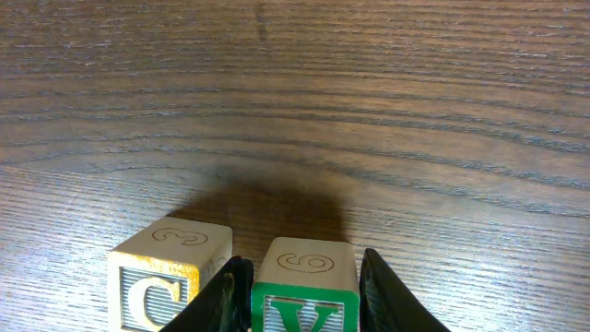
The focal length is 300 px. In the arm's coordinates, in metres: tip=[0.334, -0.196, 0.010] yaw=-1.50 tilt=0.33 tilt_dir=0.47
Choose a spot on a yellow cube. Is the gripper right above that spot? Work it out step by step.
Yellow cube: pixel (164, 263)
Where the gripper would land: (292, 272)
Gap right in the image ≈ -0.037 m
Gap up in the image ≈ 0.006 m
Image right, in the arm's axes = (cos(yaw), sin(yaw)) = (cos(-1.50), sin(-1.50)) = (0.071, -0.997)
Image up, in the arm's axes = (-sin(yaw), cos(yaw)) = (0.997, 0.071)
Move = gap right * image right + gap up * image up = -0.037 * (0.071, -0.997) + 0.006 * (0.997, 0.071) = (0.003, 0.037) m
Target = tip + move = (0.334, -0.196) + (0.003, 0.037) = (0.337, -0.159) m
Distance to move = sqrt(0.003^2 + 0.037^2) = 0.037 m
Lined up (within 0.02 m)? 0.037 >= 0.02, so no
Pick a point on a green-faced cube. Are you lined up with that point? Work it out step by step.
Green-faced cube: pixel (306, 284)
Where the gripper would land: (292, 272)
Gap right in the image ≈ 0.006 m
Gap up in the image ≈ 0.005 m (as if seen from straight overhead; perspective puts the point's pixel below the landing spot)
Image right, in the arm's axes = (cos(yaw), sin(yaw)) = (cos(-1.50), sin(-1.50)) = (0.071, -0.997)
Image up, in the arm's axes = (-sin(yaw), cos(yaw)) = (0.997, 0.071)
Move = gap right * image right + gap up * image up = 0.006 * (0.071, -0.997) + 0.005 * (0.997, 0.071) = (0.005, -0.006) m
Target = tip + move = (0.334, -0.196) + (0.005, -0.006) = (0.339, -0.202) m
Distance to move = sqrt(0.005^2 + (-0.006)^2) = 0.008 m
Lined up (within 0.02 m)? 0.008 < 0.02, so yes
